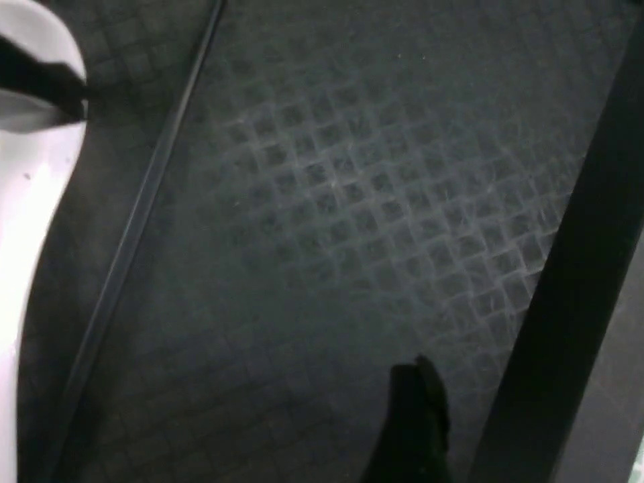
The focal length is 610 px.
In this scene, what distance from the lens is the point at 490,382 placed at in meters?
0.216

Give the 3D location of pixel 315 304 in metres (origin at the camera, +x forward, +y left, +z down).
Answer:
(0.208, 0.002, 0.022)

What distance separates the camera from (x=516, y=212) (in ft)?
0.731

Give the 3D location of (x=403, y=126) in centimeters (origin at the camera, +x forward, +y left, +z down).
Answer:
(21.8, -2.9, -4.1)

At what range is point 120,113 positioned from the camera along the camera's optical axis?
204mm

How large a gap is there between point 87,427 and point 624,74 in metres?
0.227

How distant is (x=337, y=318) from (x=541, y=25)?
0.135 m

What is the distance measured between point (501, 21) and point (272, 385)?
0.514ft

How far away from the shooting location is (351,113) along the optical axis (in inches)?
8.49

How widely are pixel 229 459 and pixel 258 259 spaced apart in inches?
2.63

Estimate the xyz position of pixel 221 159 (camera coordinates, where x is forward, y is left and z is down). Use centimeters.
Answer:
(20.7, 3.4, -2.8)

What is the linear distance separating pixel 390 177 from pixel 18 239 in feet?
0.402

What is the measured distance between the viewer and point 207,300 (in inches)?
7.99

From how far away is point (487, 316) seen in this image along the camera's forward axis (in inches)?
8.55

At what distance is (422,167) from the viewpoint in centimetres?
21.8

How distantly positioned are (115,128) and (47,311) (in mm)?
63

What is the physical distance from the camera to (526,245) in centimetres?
22.2

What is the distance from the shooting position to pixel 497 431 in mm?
209
